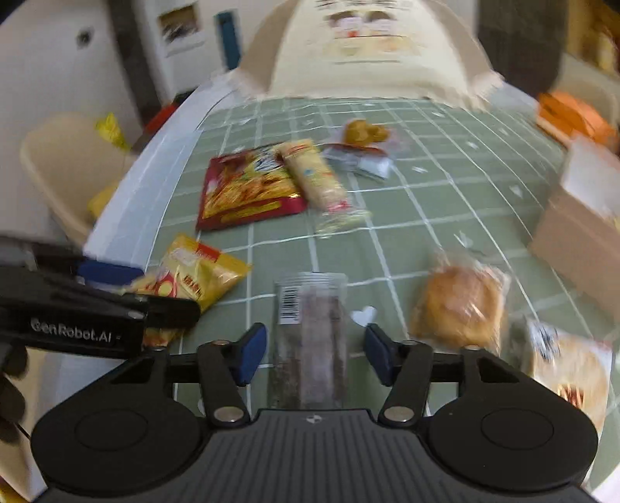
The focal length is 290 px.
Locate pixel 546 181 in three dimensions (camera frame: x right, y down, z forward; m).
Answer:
(0.275, -0.095, 0.251)

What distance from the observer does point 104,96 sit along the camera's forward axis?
5.664ft

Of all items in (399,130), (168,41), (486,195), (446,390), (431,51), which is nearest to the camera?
(446,390)

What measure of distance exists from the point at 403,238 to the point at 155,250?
21.1cm

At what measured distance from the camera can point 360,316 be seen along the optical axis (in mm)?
174

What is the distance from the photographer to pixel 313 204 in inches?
9.28

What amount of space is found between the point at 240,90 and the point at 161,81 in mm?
3337

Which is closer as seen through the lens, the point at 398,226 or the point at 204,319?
the point at 204,319

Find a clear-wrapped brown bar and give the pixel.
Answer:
[310, 333]

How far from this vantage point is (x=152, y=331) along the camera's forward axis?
0.491 feet

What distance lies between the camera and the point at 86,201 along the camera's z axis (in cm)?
77.1

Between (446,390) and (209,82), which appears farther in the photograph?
(209,82)

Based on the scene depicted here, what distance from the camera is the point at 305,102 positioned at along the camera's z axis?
16.56 inches

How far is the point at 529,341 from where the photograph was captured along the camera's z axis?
13.1 centimetres

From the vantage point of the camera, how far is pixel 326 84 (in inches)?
16.81

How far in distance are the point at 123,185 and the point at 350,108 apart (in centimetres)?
34.6

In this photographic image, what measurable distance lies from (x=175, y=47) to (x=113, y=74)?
3.457 feet

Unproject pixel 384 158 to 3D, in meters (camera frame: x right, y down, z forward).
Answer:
(0.068, -0.099, 0.261)
